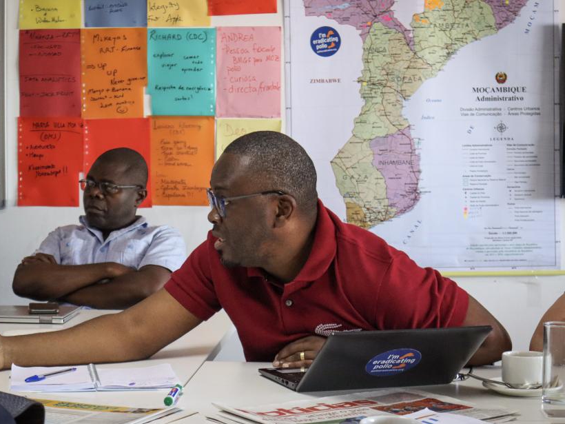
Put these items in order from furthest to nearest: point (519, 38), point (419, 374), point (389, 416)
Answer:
point (519, 38) > point (419, 374) > point (389, 416)

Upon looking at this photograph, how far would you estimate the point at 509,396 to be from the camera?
1.51m

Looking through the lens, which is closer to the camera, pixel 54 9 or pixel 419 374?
pixel 419 374

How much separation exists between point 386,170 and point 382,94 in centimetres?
36

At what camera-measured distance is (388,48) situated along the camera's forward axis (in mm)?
3591

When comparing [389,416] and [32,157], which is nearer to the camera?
[389,416]

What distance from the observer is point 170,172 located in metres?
3.65

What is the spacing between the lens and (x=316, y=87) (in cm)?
362

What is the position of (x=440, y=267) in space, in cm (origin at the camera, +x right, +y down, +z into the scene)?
(75, 26, 361)

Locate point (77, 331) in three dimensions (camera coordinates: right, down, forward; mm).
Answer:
(-498, 291, 1835)

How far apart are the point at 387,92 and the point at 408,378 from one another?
2224 mm

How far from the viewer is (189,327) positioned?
6.37 ft

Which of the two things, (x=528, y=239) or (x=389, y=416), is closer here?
(x=389, y=416)

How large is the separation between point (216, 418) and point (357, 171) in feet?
7.81

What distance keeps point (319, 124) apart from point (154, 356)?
1914 millimetres

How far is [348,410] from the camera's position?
1.37 metres

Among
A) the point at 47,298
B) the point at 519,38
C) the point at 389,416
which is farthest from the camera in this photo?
the point at 519,38

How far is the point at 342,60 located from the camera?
142 inches

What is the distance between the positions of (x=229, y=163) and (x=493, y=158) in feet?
7.05

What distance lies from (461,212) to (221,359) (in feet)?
4.51

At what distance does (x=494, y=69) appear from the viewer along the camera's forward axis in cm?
358

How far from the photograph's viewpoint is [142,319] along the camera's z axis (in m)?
1.89

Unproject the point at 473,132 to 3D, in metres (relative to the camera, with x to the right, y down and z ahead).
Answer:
(0.90, -0.38, 3.60)
